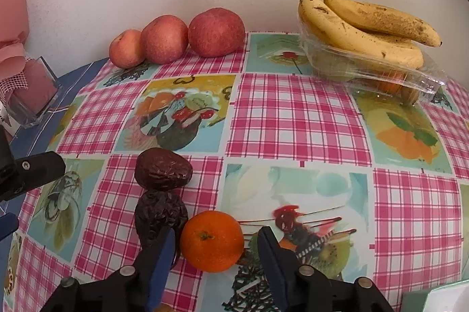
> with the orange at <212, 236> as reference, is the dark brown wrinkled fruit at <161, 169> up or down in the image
up
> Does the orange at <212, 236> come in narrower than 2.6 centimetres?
No
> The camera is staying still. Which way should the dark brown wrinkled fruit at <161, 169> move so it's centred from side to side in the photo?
right
